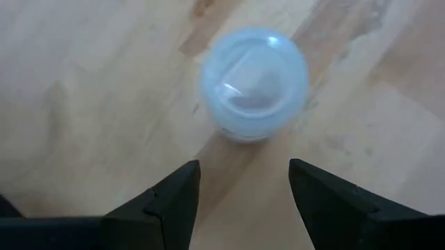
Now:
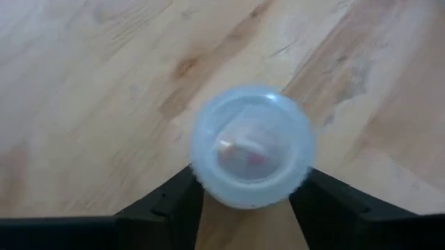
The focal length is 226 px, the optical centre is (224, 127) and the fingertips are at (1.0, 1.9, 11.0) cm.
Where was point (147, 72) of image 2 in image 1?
[166, 12]
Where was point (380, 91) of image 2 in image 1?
[397, 25]
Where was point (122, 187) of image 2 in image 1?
[150, 123]
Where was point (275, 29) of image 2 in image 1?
out of view
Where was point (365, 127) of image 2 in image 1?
[379, 61]
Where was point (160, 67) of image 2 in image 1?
[179, 7]
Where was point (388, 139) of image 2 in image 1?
[398, 73]
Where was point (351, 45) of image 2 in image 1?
out of view
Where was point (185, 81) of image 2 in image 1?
[204, 20]
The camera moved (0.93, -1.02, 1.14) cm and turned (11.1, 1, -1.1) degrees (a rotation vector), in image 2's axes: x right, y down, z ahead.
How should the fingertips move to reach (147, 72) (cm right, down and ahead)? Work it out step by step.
In image 1: (166, 12)
Lens distortion: small
Corrected for the turn = (166, 12) rotated by (-11.1, -1, 1.1) degrees = (168, 61)
Shift in x = 168 − 147 = 21 px
Pixels from centre = 168 − 224 = -56 px
Depth = (focal length × move right − pixels from centre × move ahead) ÷ shift = (226 × 0.93 − (-56) × 1.14) ÷ 21 = (210.18 − (-63.84)) ÷ 21 = 274.02 ÷ 21 = 13.0 cm
Right of the camera = (x − centre x) × depth ÷ focal length = (147 − 224) × 13.0 ÷ 226 = -4.4 cm
Down from the camera = (y − centre y) × depth ÷ focal length = (72 − 127) × 13.0 ÷ 226 = -3.2 cm
Offset = (right, down, depth) − fingertips = (-4.4, -3.2, 13.0) − (1.0, 1.9, 11.0) = (-5.4, -5.1, 2.0) cm
If I closed now, would that point be between the fingertips? no
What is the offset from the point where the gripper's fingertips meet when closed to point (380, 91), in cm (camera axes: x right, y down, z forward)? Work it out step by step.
In image 1: (397, 25)
Lens distortion: small, but there's too little parallax to triangulate reliably
Depth by eye ≈ 12.2 cm
Right of the camera ≈ 8.6 cm
Down from the camera ≈ -2.0 cm
Offset = (right, down, depth) − fingertips = (8.6, -2.0, 12.2) − (1.0, 1.9, 11.0) = (7.6, -3.9, 1.2) cm
If I closed now, would that point be between the fingertips? no
